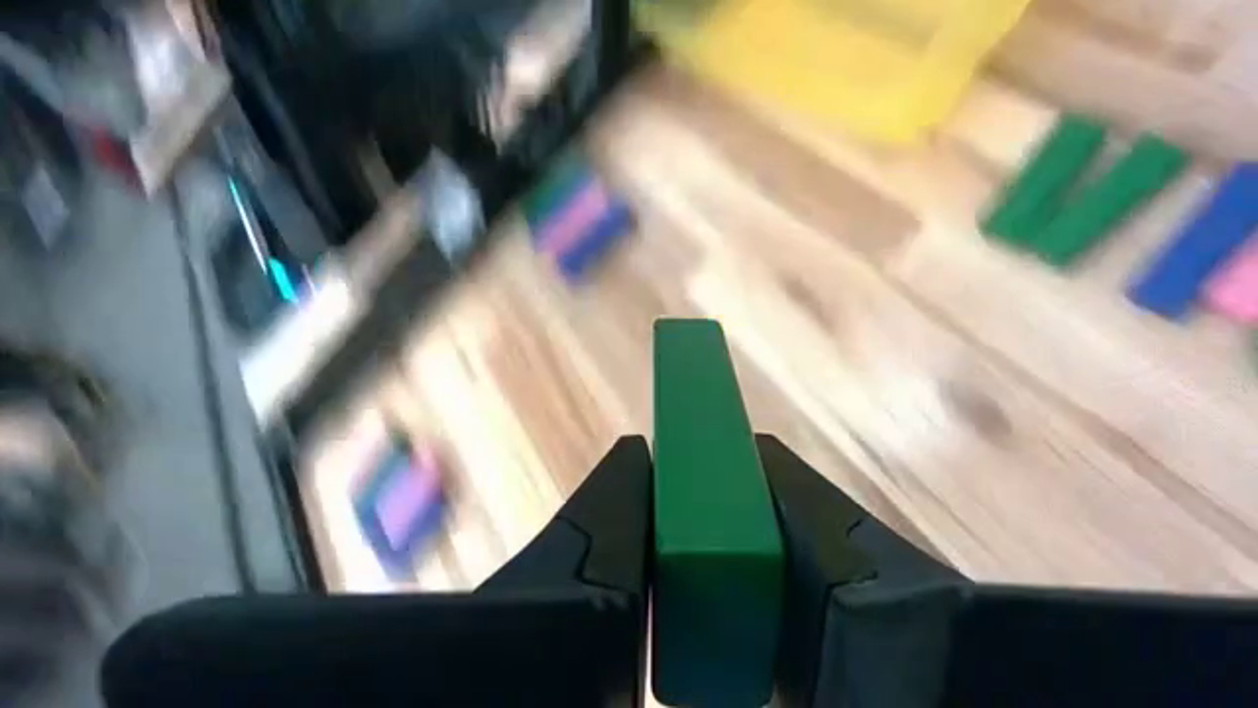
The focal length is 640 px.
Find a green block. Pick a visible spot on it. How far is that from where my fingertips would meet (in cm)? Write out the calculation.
Where the fingertips would meet: pixel (692, 471), depth ≈ 11.0 cm
Green block: pixel (702, 490), depth ≈ 8.2 cm
Ahead = object depth - fingertip depth = 8.2 - 11.0 = -2.8 cm
Right of the fingertips ≈ -0.1 cm
Down from the fingertips ≈ -0.2 cm
Total distance = √(ahead² + right² + down²) = √((-2.8)² + (-0.1)² + (-0.2)²) = 2.8 cm
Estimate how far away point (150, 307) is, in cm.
336.5
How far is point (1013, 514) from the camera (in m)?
0.31
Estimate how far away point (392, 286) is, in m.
0.64
